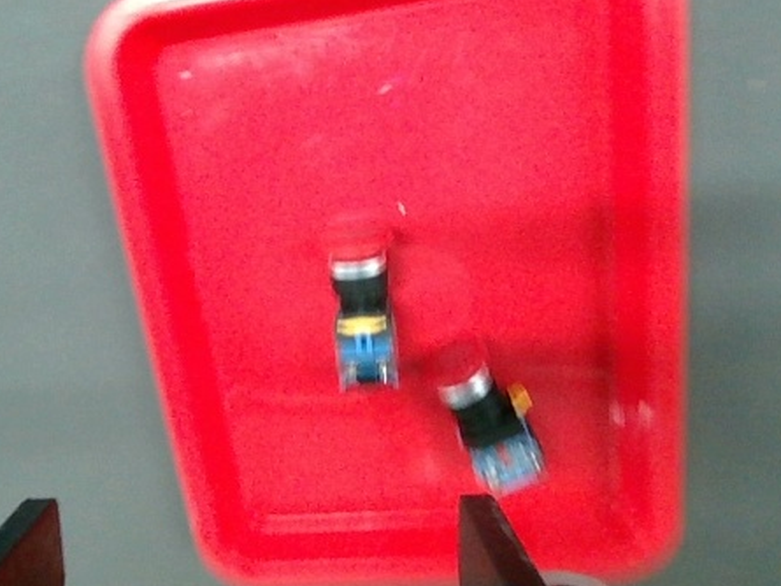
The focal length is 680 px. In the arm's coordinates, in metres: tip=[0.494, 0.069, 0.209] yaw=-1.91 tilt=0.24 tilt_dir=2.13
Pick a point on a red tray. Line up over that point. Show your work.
Red tray: at (469, 88)
Spot straight below the gripper: (340, 309)
Gap right in the picture ≈ 0.060 m
Gap up in the picture ≈ 0.105 m
Picture right, in the arm's axes = (cos(yaw), sin(yaw)) = (cos(-1.91), sin(-1.91)) = (-0.333, -0.943)
Picture up, in the arm's axes = (-sin(yaw), cos(yaw)) = (0.943, -0.333)
Move = gap right * picture right + gap up * picture up = 0.060 * (-0.333, -0.943) + 0.105 * (0.943, -0.333) = (0.079, -0.092) m
Goal = tip + move = (0.494, 0.069) + (0.079, -0.092) = (0.573, -0.023) m
Distance to move = sqrt(0.079^2 + (-0.092)^2) = 0.121 m
Already lined up (within 0.02 m)? 0.121 >= 0.02, so no
